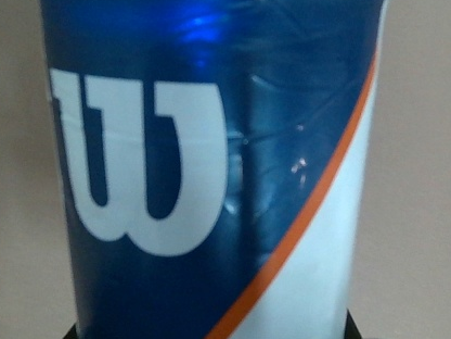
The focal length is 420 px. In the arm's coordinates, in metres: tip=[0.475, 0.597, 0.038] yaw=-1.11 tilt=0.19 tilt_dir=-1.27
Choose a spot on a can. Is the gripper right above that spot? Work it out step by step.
Can: at (211, 44)
Where the gripper would land: (207, 270)
Gap right in the image ≈ -0.010 m
Gap up in the image ≈ 0.092 m
Image right, in the arm's axes = (cos(yaw), sin(yaw)) = (cos(-1.11), sin(-1.11)) = (0.445, -0.896)
Image up, in the arm's axes = (-sin(yaw), cos(yaw)) = (0.896, 0.445)
Move = gap right × image right + gap up × image up = -0.010 × (0.445, -0.896) + 0.092 × (0.896, 0.445) = (0.078, 0.050) m
Goal = tip + move = (0.475, 0.597) + (0.078, 0.050) = (0.553, 0.647) m
Length of the move = √(0.078² + 0.050²) = 0.093 m
Lined up (within 0.02 m)? 0.093 ≥ 0.02, so no
